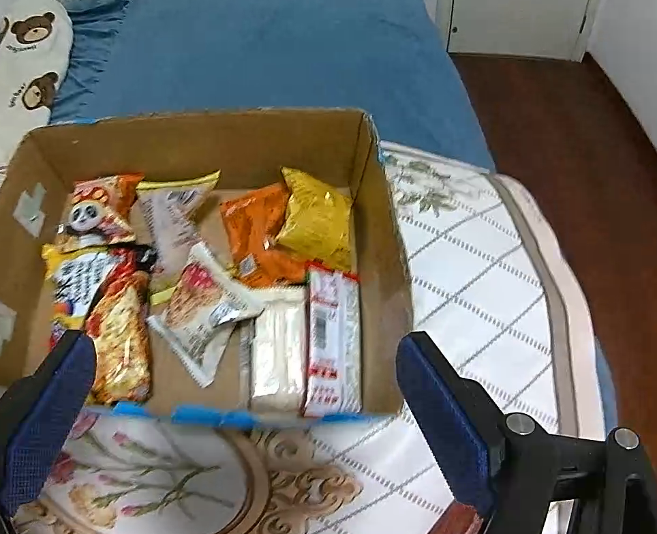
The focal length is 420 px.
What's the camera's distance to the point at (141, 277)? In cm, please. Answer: Around 35 cm.
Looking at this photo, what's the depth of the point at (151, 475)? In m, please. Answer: Around 0.30 m.
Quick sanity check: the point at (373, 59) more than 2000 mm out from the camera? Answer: No.
